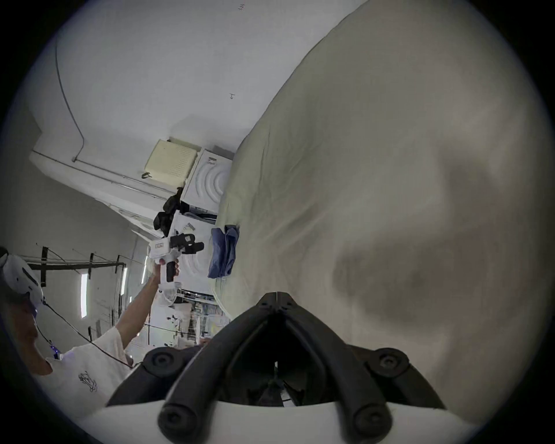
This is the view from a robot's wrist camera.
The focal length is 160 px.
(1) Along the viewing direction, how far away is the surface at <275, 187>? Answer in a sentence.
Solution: The surface at <275, 187> sits about 31.9cm away.
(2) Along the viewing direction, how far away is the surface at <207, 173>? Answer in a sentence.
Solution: The surface at <207, 173> sits about 130.6cm away.
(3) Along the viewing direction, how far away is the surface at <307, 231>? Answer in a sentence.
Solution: The surface at <307, 231> sits about 19.5cm away.
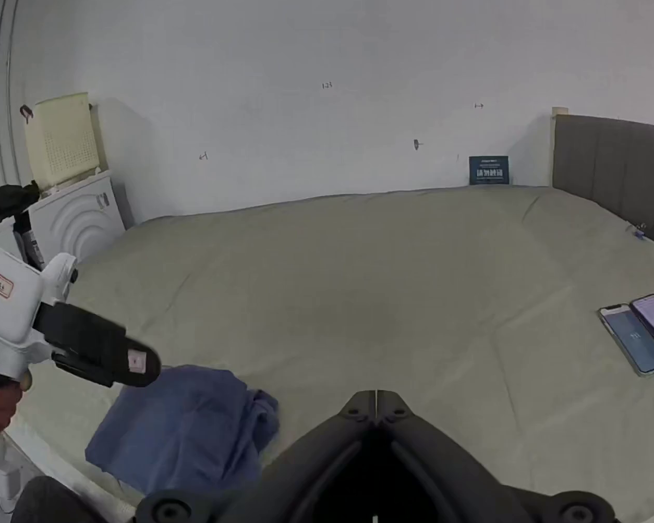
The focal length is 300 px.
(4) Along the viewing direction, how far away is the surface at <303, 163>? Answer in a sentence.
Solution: The surface at <303, 163> sits about 121.4cm away.
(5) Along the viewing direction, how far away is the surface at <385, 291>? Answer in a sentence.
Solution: The surface at <385, 291> sits about 50.4cm away.
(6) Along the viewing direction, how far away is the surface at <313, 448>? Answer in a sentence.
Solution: The surface at <313, 448> sits about 7.1cm away.
